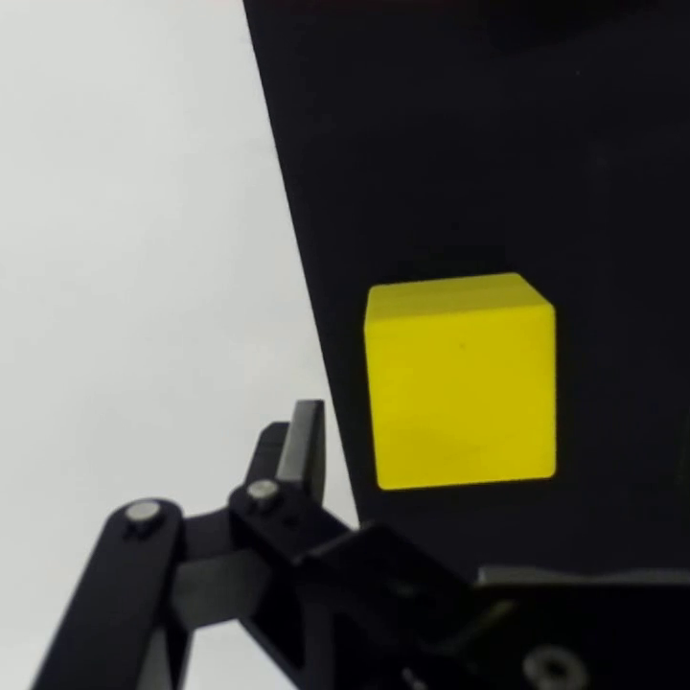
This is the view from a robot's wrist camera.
The distance from the yellow cube near (463, 399) to the black mat near (632, 172) is 9.7 centimeters.
The depth at the yellow cube near (463, 399) is 19.0 centimeters.
From the image, the width of the yellow cube near (463, 399) is estimated at 5.1 centimeters.
The photo places the black mat near (632, 172) at a depth of 22.3 centimeters.
